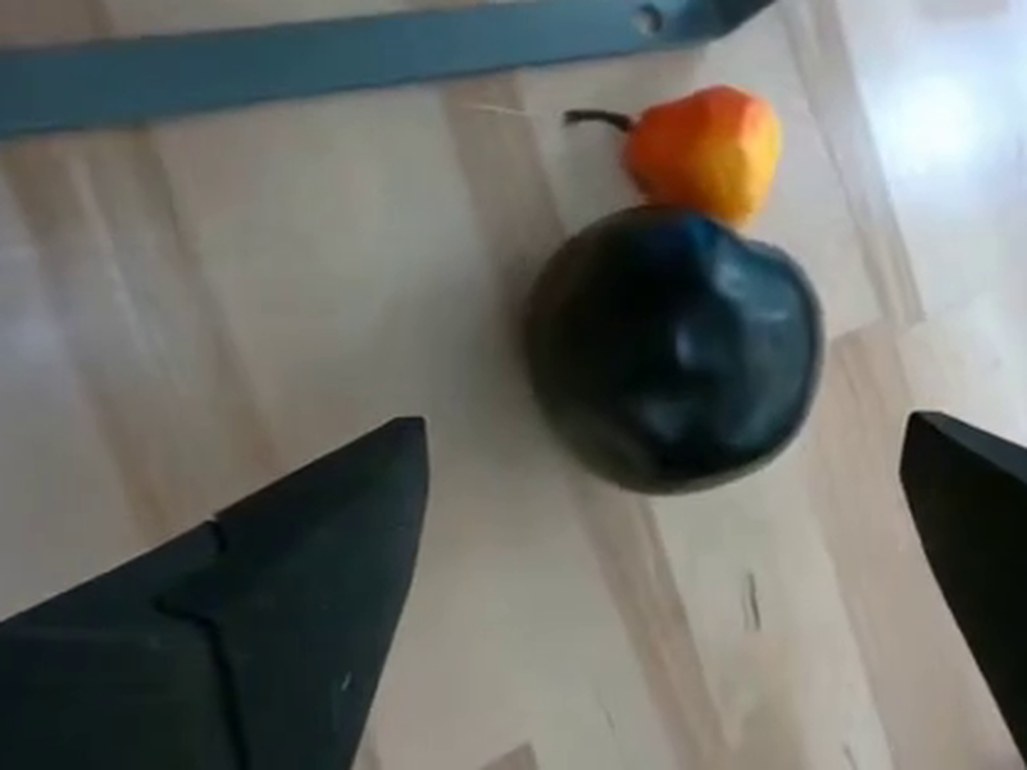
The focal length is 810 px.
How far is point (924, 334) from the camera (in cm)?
23.1
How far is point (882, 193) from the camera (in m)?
0.228
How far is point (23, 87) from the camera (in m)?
0.142
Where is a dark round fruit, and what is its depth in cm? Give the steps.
Pixel: (672, 304)
Endpoints: (673, 211), (673, 489)
Apparent size = 489 - 211 = 278 px
Physical size ≈ 5.2 cm
Depth = focal length × physical size / apparent size = 810 × 5.2 / 278 = 15.2 cm
